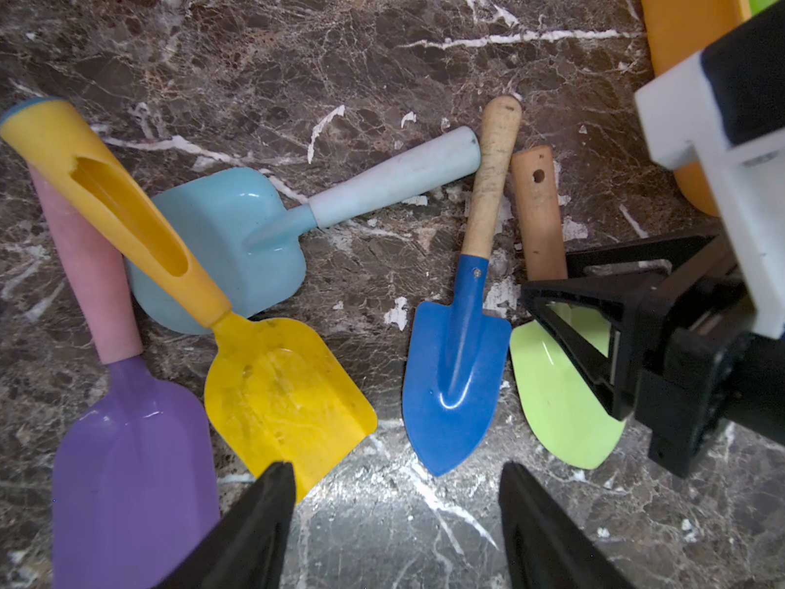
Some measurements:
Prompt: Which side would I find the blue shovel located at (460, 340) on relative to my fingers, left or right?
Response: Right.

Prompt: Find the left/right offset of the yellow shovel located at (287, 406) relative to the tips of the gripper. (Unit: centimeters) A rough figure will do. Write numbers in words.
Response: Left six centimetres.

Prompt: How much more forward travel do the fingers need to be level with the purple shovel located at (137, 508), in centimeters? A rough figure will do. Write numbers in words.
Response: Three centimetres.

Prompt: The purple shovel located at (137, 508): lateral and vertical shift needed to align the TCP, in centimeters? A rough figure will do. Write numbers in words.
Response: Left twelve centimetres; down seven centimetres.

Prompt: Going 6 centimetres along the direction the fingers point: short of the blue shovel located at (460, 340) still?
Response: Yep.

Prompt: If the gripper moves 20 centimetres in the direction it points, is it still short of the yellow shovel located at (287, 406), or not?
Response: Nope.

